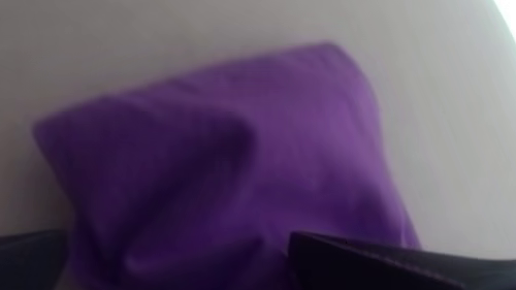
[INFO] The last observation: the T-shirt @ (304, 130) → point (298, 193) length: 2.1 cm
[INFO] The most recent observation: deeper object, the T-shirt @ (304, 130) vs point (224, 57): point (224, 57)
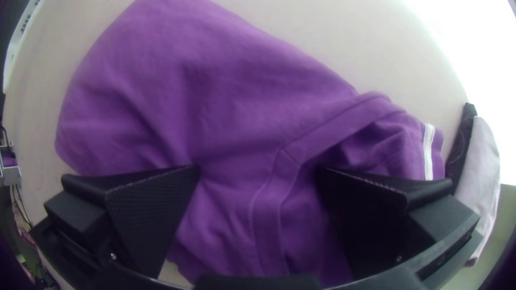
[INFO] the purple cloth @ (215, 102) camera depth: 9.2 cm
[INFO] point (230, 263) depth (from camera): 7.9 cm
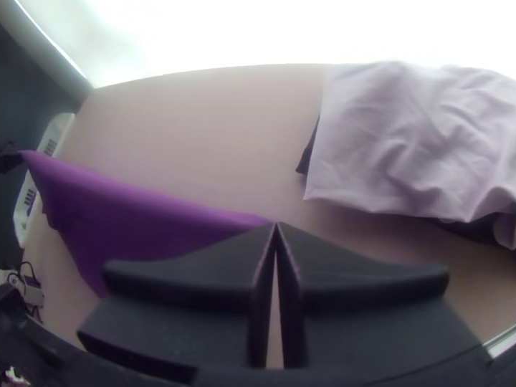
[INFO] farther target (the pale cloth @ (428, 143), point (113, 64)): point (113, 64)
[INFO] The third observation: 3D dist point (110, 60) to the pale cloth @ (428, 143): 99.0 cm
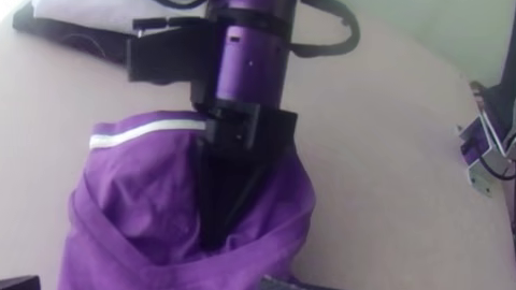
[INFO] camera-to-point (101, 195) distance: 21.7 cm
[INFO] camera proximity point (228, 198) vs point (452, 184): point (228, 198)
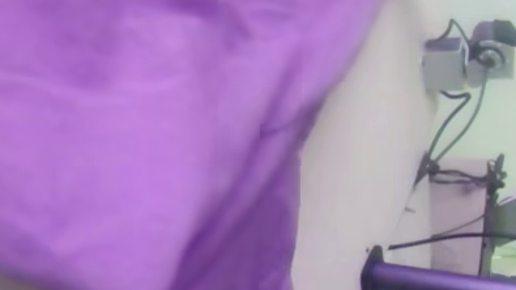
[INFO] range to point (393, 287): 39.2 cm
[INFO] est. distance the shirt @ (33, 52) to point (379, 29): 37.2 cm
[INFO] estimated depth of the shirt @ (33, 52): 13.9 cm
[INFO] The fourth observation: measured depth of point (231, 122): 20.3 cm
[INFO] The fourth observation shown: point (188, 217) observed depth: 22.5 cm
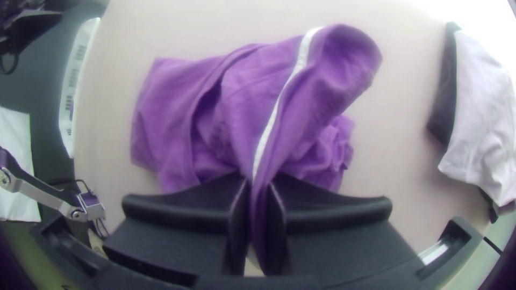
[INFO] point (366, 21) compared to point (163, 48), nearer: point (366, 21)
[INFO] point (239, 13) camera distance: 22.5 cm
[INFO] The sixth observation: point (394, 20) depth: 16.3 cm
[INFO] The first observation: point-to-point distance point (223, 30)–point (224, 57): 1.9 cm
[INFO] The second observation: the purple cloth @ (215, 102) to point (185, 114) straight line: 1.7 cm
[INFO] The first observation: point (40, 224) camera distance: 15.9 cm
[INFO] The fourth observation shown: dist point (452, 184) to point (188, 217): 38.4 cm
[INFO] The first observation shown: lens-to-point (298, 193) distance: 11.7 cm
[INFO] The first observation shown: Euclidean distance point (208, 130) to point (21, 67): 14.6 cm
